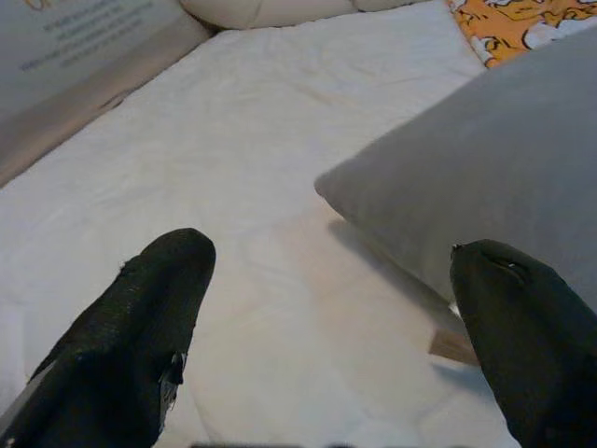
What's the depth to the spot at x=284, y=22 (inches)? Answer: 40.6
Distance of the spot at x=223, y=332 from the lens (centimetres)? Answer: 32.2
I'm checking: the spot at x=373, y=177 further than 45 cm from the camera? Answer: no
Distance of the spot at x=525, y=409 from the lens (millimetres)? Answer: 69
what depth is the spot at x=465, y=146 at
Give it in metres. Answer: 0.247
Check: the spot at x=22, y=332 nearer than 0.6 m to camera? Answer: yes
